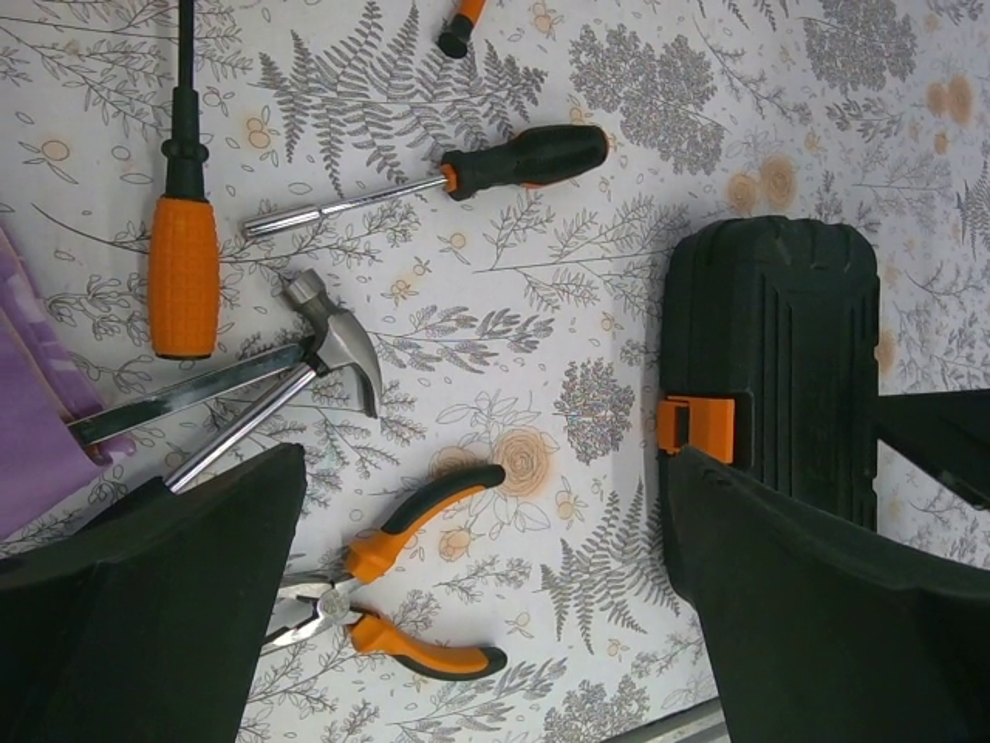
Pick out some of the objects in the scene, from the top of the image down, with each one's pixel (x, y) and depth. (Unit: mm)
1. orange and black screwdriver: [452, 42]; 305 mm
2. orange and black screwdriver: [535, 157]; 308 mm
3. orange and black screwdriver: [184, 260]; 233 mm
4. black plastic tool case: [777, 316]; 340 mm
5. claw hammer: [339, 341]; 273 mm
6. purple cloth: [42, 389]; 210 mm
7. metal strip: [90, 431]; 228 mm
8. orange and black pliers: [368, 558]; 281 mm

